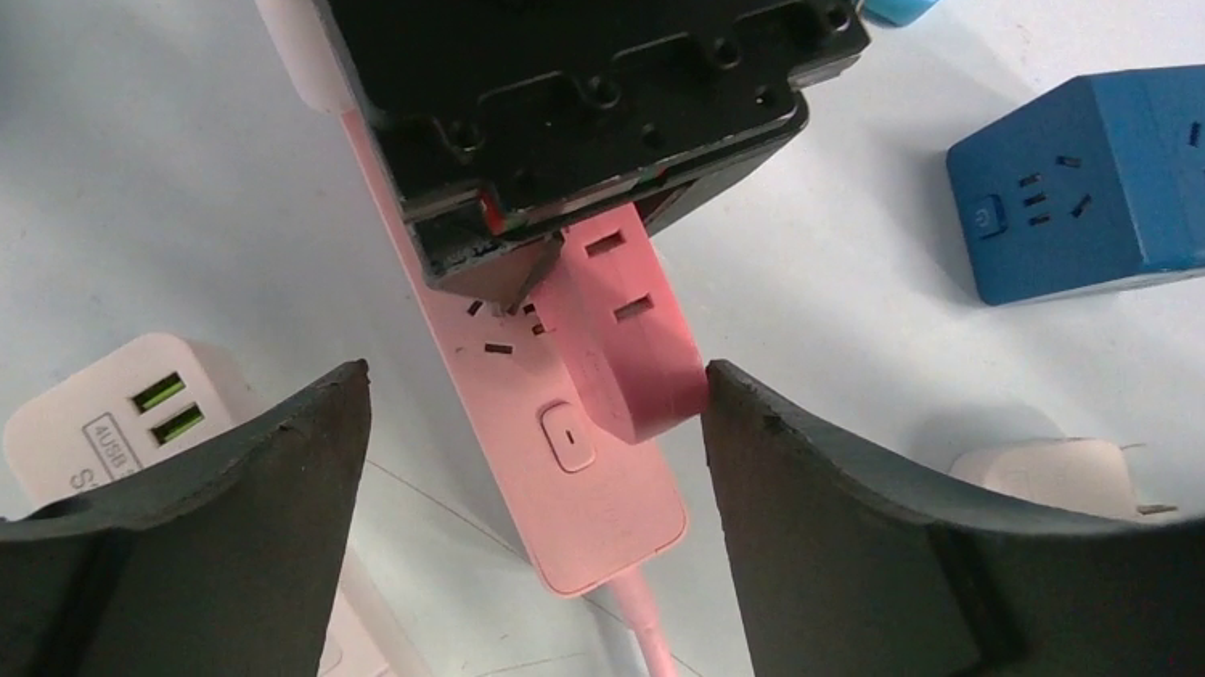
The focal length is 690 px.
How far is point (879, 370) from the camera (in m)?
0.230
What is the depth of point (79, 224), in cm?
20.7
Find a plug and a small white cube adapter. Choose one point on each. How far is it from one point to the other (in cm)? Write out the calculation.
Plug: pixel (1083, 179), depth ≈ 19.7 cm
Small white cube adapter: pixel (159, 396), depth ≈ 17.4 cm
Offset across the image ≈ 25.9 cm
Depth offset = 19.7 − 17.4 = 2.3 cm
Total distance = √(offset across the image² + depth offset²) = √(25.9² + 2.3²) = 26.0 cm
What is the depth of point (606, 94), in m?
0.096
